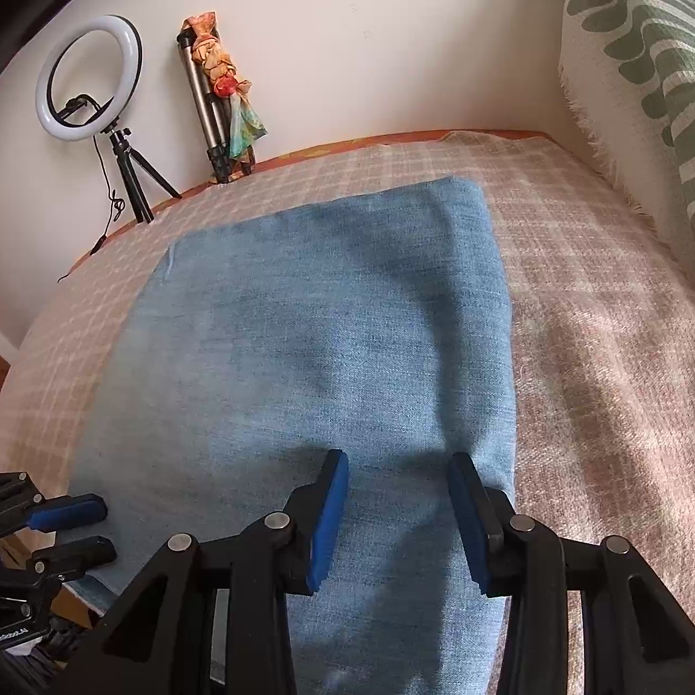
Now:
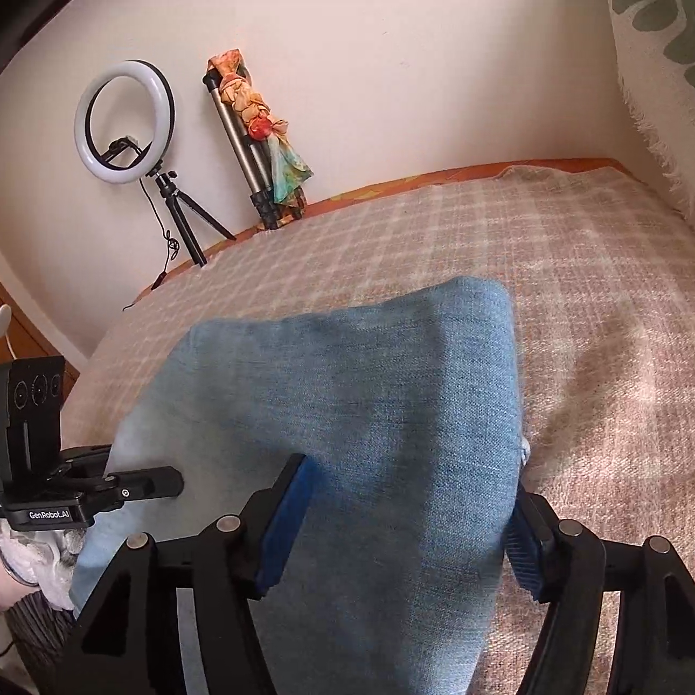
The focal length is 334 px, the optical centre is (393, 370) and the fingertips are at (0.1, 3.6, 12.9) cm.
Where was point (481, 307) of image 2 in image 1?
[470, 197]
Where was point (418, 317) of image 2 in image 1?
[422, 202]
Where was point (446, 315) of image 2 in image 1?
[447, 201]
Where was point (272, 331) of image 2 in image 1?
[268, 224]
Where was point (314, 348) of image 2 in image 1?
[320, 233]
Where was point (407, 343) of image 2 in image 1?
[416, 219]
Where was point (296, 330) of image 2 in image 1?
[296, 220]
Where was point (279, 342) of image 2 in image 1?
[278, 233]
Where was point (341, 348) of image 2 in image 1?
[352, 228]
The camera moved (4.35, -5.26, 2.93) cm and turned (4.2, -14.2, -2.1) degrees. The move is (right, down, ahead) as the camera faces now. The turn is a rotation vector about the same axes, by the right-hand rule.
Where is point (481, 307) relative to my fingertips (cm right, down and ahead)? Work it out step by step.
In image 1: (470, 197)
Lens distortion: too large to triangulate
Depth by eye ≈ 11.1 cm
Right of the camera = (x - centre x) × depth / focal length = (481 - 393) × 11.1 / 334 = 2.9 cm
Down from the camera = (y - centre y) × depth / focal length = (307 - 370) × 11.1 / 334 = -2.1 cm
Offset = (right, down, depth) - fingertips = (2.9, -2.1, 11.1) - (0.1, 3.6, 12.9) = (2.8, -5.7, -1.8) cm
Between the fingers? no
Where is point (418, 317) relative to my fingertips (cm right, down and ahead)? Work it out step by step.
In image 1: (422, 202)
Lens distortion: too large to triangulate
Depth by eye ≈ 11.9 cm
Right of the camera = (x - centre x) × depth / focal length = (418 - 393) × 11.9 / 334 = 0.9 cm
Down from the camera = (y - centre y) × depth / focal length = (317 - 370) × 11.9 / 334 = -1.9 cm
Offset = (right, down, depth) - fingertips = (0.9, -1.9, 11.9) - (0.1, 3.6, 12.9) = (0.8, -5.5, -1.0) cm
Between the fingers? no
